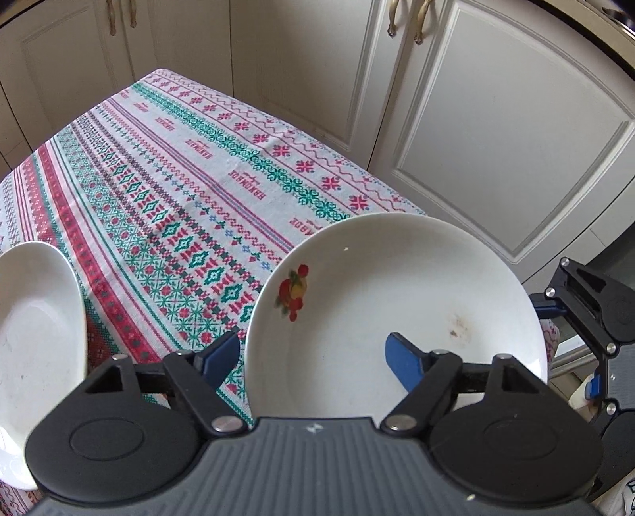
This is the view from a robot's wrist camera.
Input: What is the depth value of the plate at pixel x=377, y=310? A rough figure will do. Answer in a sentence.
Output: Its depth is about 176 millimetres.
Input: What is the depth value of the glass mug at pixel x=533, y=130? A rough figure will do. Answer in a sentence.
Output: I don't see the glass mug anywhere in the frame.
